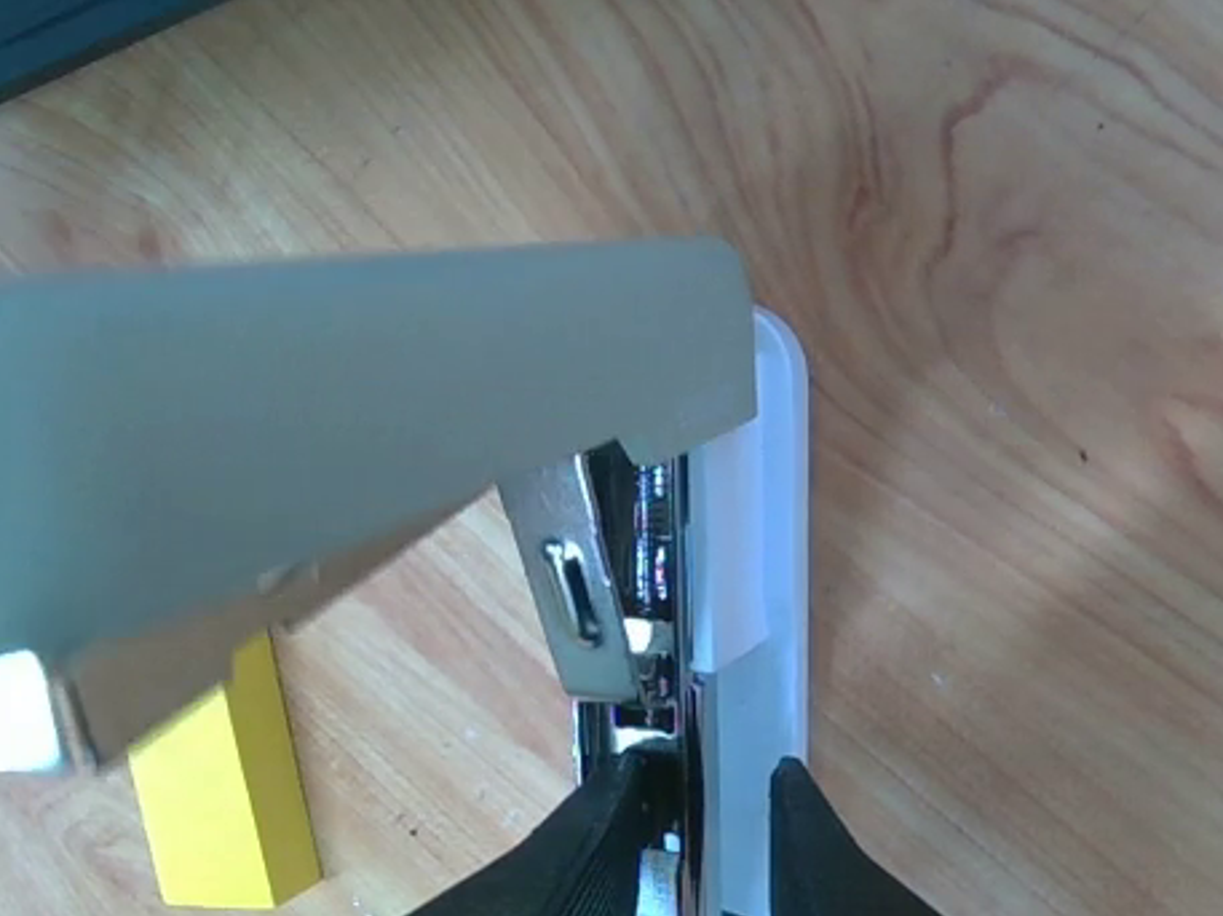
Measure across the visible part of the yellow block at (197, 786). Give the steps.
Actual span: about 2.8 cm
Edges: (139, 799), (296, 765)
Span in the image = sqrt((296 - 139)^2 + (799 - 765)^2) = 161 px
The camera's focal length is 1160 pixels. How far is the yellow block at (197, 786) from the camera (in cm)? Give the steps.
Depth = focal length * actual span / span in the image = 1160 * 2.8 / 161 = 20.2 cm
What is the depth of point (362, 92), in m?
0.164
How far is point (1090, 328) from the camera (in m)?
0.139
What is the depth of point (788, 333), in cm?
14.5
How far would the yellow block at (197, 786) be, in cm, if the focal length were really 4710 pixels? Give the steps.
Depth = focal length * actual span / span in the image = 4710 * 2.8 / 161 = 81.9 cm
